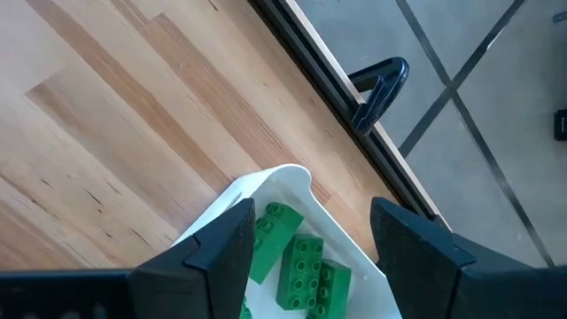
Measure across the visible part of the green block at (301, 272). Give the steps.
True size ≈ 3.5 cm
Endpoints: (281, 270), (319, 275)
Size in pixels = √((319 - 281)² + (275 - 270)²) = 38 px
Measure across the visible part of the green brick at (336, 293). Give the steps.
True size ≈ 2.7 cm
Endpoints: (319, 289), (347, 297)
Size in pixels = √((347 - 319)² + (297 - 289)²) = 29 px
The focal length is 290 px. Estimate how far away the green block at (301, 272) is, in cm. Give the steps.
Depth = focal length × true size / size in pixels = 290 × 3.5 / 38 = 26.7 cm
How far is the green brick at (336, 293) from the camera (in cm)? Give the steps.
Depth = focal length × true size / size in pixels = 290 × 2.7 / 29 = 27.0 cm
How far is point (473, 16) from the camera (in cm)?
192.6
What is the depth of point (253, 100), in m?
0.272
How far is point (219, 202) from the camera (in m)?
0.236
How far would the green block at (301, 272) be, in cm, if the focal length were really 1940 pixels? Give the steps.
Depth = focal length × true size / size in pixels = 1940 × 3.5 / 38 = 178.7 cm
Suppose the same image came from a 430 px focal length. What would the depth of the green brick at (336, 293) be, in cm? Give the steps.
Depth = focal length × true size / size in pixels = 430 × 2.7 / 29 = 40.0 cm
